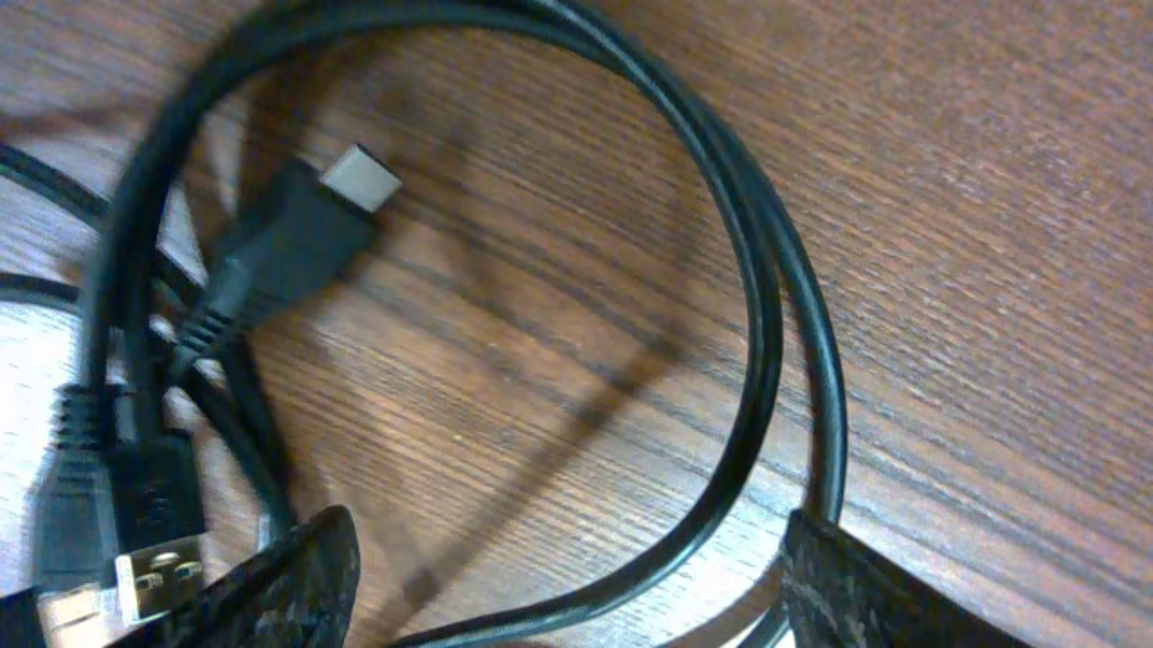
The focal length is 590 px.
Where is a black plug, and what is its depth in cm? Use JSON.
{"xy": [307, 227], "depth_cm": 11.0}
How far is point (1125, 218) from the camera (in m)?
0.120
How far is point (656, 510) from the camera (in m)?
0.132
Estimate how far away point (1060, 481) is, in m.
0.129
